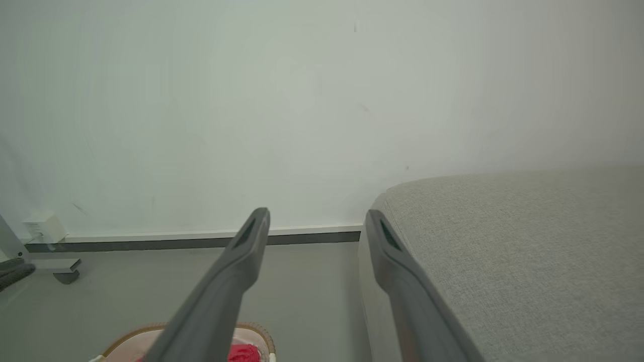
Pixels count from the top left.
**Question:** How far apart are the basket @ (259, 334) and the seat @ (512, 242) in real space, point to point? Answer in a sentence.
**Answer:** The basket @ (259, 334) and the seat @ (512, 242) are 39.7 cm apart.

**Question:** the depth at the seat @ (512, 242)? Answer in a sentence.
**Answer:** Seen from the camera, the seat @ (512, 242) lies at a depth of 26.5 cm.

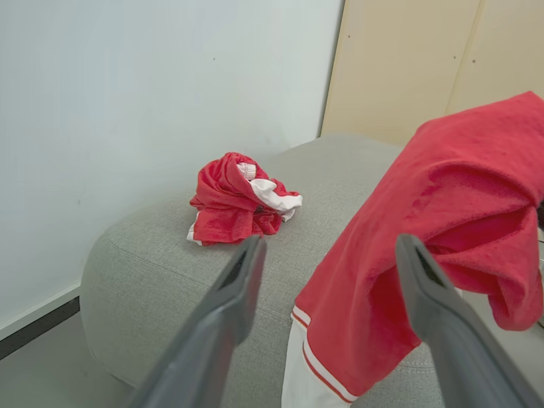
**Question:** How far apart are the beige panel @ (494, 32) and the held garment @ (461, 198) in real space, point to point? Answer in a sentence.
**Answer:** The beige panel @ (494, 32) and the held garment @ (461, 198) are 150.7 cm apart.

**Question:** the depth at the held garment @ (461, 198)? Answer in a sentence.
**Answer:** Seen from the camera, the held garment @ (461, 198) lies at a depth of 15.5 cm.

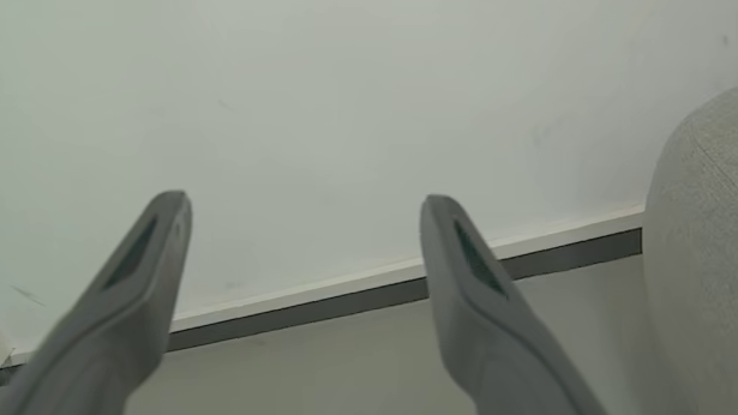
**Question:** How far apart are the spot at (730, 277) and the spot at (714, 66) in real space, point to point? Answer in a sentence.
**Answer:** The spot at (730, 277) and the spot at (714, 66) are 39.8 cm apart.

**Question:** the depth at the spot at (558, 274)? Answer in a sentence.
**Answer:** Seen from the camera, the spot at (558, 274) lies at a depth of 82.4 cm.

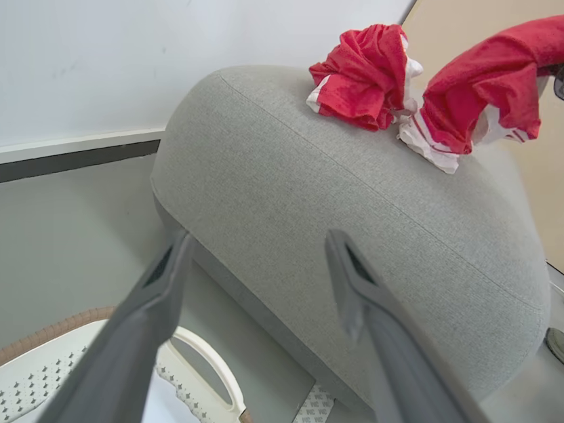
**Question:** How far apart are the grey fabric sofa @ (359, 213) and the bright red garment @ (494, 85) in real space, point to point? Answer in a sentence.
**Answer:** The grey fabric sofa @ (359, 213) and the bright red garment @ (494, 85) are 19.7 cm apart.

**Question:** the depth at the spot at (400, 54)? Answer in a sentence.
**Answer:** Seen from the camera, the spot at (400, 54) lies at a depth of 39.0 cm.

